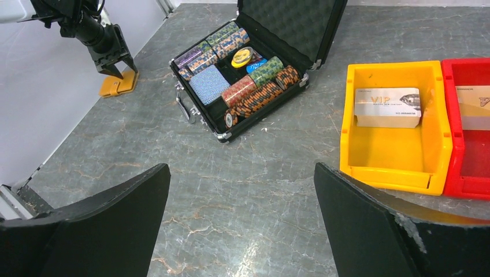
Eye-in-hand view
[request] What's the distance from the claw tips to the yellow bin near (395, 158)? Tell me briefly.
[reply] roughly 31.5 centimeters
